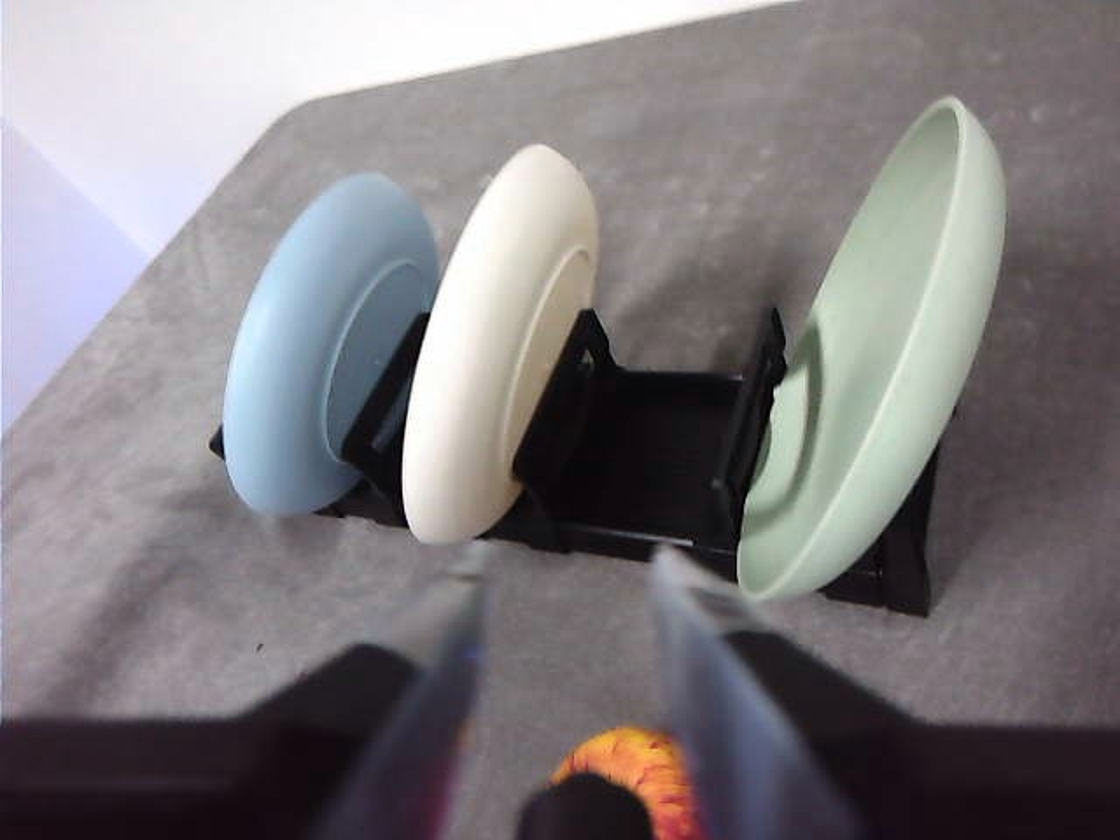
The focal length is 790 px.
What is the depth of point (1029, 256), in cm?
41.9
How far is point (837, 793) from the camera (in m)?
0.068
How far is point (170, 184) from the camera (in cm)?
116.1
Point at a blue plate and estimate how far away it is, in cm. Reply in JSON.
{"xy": [352, 272], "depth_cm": 39.2}
